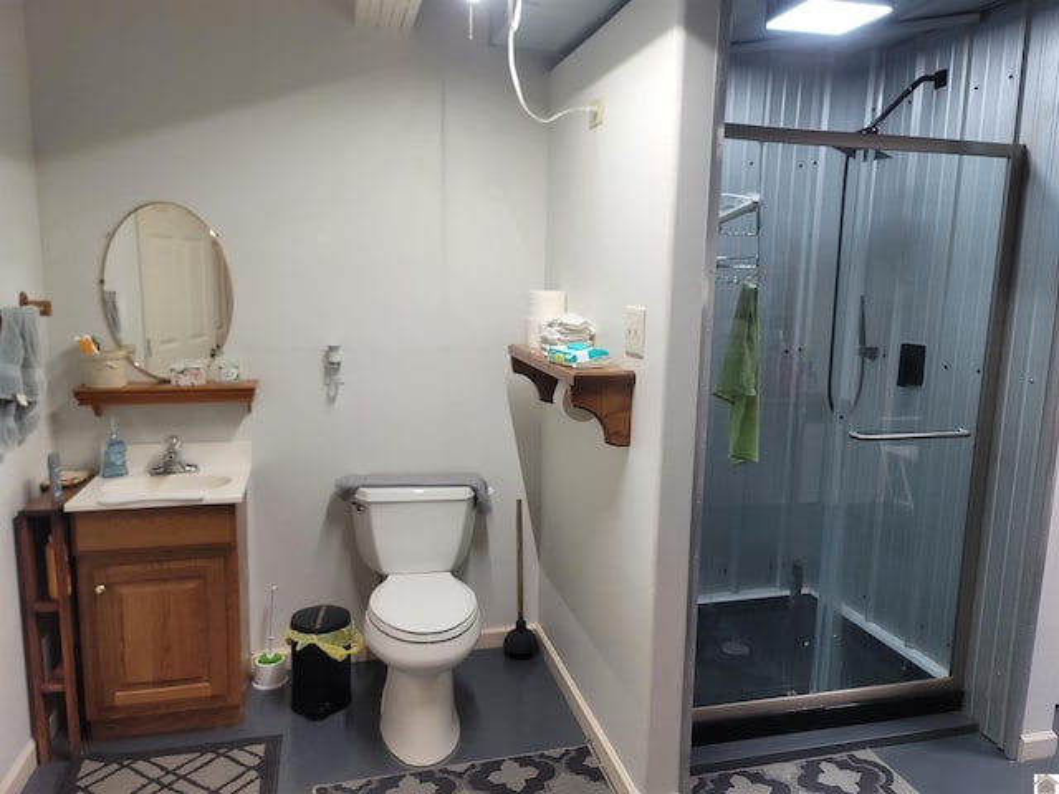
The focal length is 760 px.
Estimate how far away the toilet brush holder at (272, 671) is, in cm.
279.3
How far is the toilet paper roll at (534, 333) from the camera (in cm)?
268.2
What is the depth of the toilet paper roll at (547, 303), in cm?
267.2
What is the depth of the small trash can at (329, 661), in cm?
261.1
